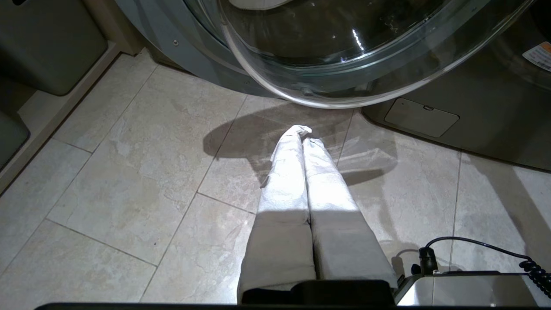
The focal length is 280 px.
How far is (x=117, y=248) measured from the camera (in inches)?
28.28

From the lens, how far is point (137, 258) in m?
0.71

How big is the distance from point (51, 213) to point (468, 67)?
109.0 centimetres

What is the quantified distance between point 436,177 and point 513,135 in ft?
0.68

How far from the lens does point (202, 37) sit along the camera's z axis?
0.37 metres

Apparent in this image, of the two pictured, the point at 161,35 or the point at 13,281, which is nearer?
the point at 161,35

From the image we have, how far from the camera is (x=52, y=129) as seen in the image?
0.86m

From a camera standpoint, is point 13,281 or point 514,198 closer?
point 13,281

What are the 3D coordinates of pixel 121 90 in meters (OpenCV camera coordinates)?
(-0.515, -0.216, 0.943)

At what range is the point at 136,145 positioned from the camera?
854 mm

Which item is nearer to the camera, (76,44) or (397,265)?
(397,265)

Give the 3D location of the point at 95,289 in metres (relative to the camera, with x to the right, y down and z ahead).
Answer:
(-0.436, 0.326, 0.674)

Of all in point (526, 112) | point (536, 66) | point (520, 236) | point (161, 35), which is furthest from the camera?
point (520, 236)

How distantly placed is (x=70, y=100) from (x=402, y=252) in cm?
106.7

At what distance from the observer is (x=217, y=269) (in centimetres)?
69.7

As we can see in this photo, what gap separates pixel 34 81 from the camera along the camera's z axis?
0.83 m

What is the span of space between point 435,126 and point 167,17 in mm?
730

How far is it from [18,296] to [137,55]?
0.78 meters

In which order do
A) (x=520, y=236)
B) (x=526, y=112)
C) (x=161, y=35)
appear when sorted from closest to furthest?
(x=161, y=35), (x=526, y=112), (x=520, y=236)

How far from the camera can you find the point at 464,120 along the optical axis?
73.0cm

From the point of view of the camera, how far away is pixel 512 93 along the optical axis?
616mm

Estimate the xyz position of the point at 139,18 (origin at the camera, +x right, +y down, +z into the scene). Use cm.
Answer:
(-16.8, -16.8, 34.9)

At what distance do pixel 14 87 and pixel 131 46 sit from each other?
0.38 metres
